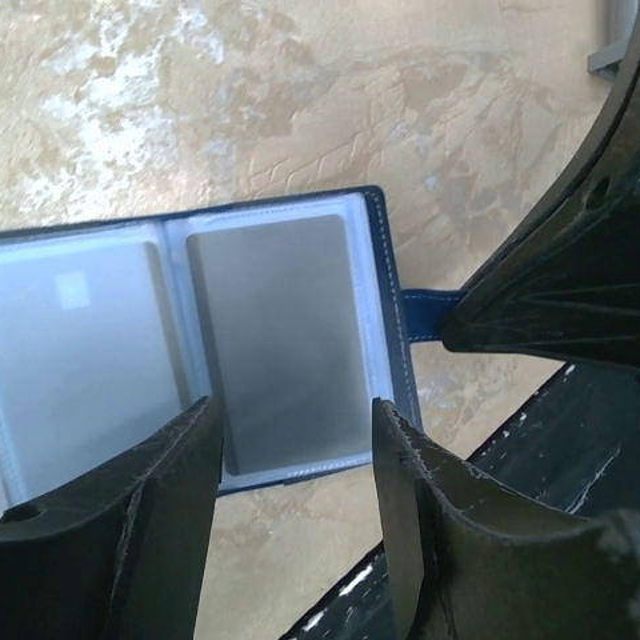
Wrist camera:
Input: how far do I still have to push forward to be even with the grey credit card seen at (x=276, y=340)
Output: 3.0 centimeters
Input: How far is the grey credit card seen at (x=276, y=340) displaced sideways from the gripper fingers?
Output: Left: 0.7 centimeters
